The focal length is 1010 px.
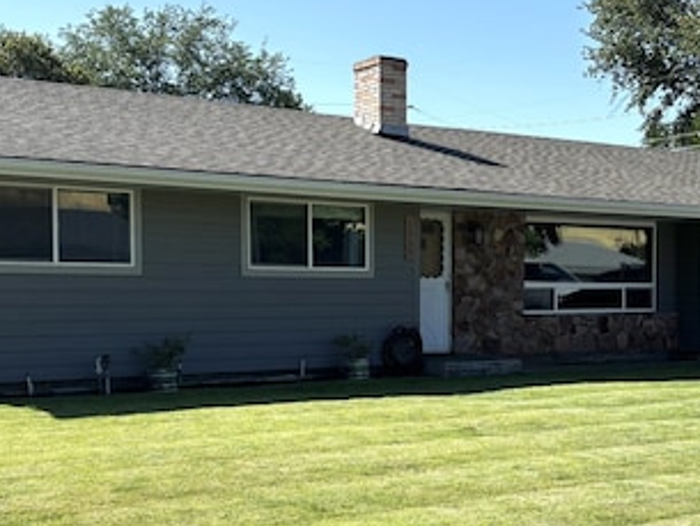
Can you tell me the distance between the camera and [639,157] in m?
19.4

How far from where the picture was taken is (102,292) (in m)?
11.6

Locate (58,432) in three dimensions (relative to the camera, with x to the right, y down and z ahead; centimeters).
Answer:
(-232, 136, 809)

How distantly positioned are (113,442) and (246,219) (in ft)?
17.2

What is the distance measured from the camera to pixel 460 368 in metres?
13.1

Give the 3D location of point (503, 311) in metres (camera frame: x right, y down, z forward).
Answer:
(2.29, 0.72, 14.99)

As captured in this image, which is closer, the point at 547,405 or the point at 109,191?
the point at 547,405

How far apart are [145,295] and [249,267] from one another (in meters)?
1.35

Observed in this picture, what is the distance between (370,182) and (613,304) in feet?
18.2

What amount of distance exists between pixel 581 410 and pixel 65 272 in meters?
5.81

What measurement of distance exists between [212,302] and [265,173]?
166 centimetres

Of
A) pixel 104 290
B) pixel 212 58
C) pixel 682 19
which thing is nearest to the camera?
pixel 104 290

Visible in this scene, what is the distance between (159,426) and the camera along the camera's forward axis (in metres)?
8.48

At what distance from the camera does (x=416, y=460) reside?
674cm

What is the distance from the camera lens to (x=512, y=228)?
593 inches

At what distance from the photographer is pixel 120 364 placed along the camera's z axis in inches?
458

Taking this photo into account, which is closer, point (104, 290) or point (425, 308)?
point (104, 290)

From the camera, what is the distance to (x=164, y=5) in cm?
4850

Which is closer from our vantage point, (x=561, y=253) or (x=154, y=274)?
(x=154, y=274)

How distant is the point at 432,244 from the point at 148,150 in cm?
450

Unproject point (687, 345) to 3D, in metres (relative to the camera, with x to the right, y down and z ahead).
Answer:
(5.58, 1.37, 16.51)

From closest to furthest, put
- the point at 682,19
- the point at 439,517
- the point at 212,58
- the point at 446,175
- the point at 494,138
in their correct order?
the point at 439,517 → the point at 446,175 → the point at 494,138 → the point at 682,19 → the point at 212,58

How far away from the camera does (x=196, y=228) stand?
1212 centimetres
